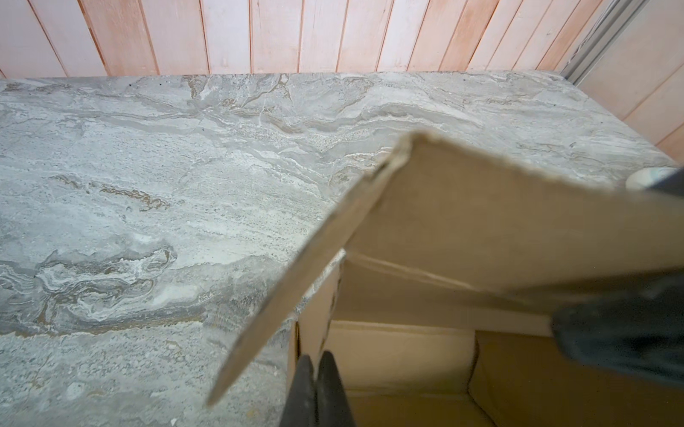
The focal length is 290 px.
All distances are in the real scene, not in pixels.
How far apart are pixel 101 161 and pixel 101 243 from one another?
4.08 inches

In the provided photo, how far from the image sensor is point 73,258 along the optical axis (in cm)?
22.8

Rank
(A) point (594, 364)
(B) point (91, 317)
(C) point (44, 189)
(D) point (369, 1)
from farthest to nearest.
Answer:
(D) point (369, 1)
(C) point (44, 189)
(B) point (91, 317)
(A) point (594, 364)

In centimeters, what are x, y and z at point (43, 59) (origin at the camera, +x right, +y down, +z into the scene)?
(-39.2, -19.0, 33.7)

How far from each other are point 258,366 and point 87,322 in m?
0.136

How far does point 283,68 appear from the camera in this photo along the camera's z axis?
46.3 centimetres

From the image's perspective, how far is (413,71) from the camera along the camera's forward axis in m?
0.555

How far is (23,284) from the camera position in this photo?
208 millimetres

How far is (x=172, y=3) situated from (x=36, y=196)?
0.887 ft

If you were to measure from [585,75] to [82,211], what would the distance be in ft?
3.044

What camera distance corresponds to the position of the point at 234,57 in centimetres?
42.3

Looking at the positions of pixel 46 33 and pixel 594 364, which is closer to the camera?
pixel 594 364

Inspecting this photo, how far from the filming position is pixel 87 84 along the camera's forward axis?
1.155 ft

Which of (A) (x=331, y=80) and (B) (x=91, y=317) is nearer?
(B) (x=91, y=317)

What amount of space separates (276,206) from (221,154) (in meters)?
0.098

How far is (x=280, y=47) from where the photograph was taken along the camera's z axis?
43.9 centimetres

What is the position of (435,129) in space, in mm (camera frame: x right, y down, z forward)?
(140, -120, 450)

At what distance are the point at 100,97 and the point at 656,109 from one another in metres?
0.942

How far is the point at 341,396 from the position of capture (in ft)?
0.247

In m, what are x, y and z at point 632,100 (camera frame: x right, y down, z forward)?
(0.574, -0.212, 0.627)

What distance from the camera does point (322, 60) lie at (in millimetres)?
477

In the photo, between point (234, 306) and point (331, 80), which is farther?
point (331, 80)

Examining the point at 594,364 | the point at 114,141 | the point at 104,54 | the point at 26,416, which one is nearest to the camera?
the point at 594,364
